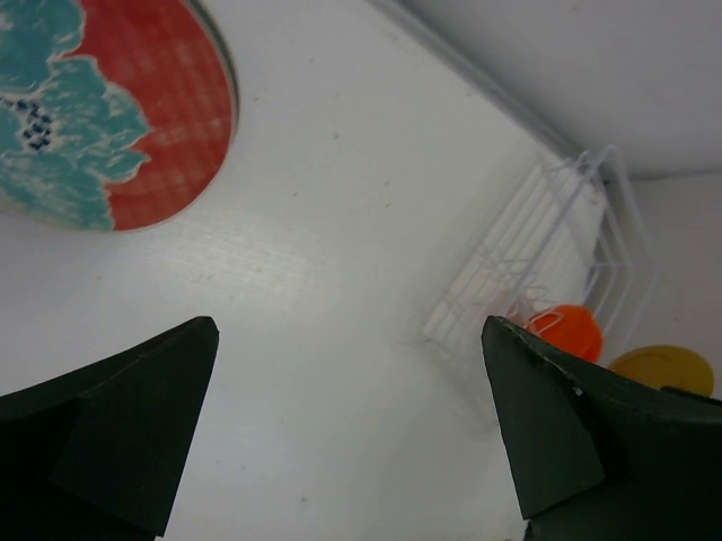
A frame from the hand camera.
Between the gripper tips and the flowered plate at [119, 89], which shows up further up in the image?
the flowered plate at [119, 89]
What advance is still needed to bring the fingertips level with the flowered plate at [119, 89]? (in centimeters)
25.3 centimeters
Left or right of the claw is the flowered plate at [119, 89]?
left
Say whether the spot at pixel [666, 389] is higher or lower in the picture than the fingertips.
lower
